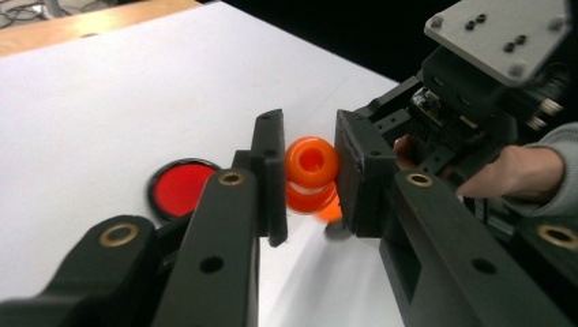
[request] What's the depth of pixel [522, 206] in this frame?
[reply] The image puts pixel [522, 206] at a depth of 25.0 cm.
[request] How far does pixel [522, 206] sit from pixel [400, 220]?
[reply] Measured point to point, pixel [400, 220] and pixel [522, 206] are 24.8 cm apart.
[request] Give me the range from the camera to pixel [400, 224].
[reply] Pixel [400, 224] has a depth from the camera of 7.5 cm.
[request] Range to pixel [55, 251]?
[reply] From the viewpoint of this photo, pixel [55, 251] is 19.3 cm away.
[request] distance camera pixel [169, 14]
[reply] Looking through the camera, pixel [169, 14] is about 51.7 cm away.
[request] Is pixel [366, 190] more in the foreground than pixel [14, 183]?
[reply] Yes
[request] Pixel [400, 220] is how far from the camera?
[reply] The depth of pixel [400, 220] is 7.3 cm.
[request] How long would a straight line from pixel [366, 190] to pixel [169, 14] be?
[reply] The vector from pixel [366, 190] to pixel [169, 14] has a length of 56.1 cm.
